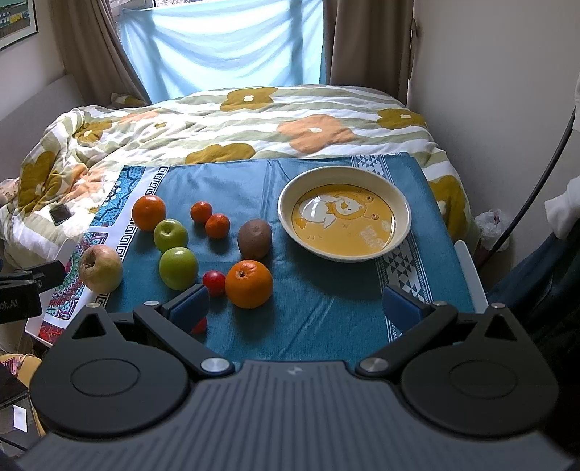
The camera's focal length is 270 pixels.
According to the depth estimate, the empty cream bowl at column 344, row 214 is 428mm from the camera.
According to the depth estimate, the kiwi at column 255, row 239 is 361mm from the camera.
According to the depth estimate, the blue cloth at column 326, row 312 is 319mm from the camera.
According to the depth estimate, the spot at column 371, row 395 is 46mm from the camera.
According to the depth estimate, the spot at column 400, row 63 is 1298mm from the camera.
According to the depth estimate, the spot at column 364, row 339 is 292mm from the camera.
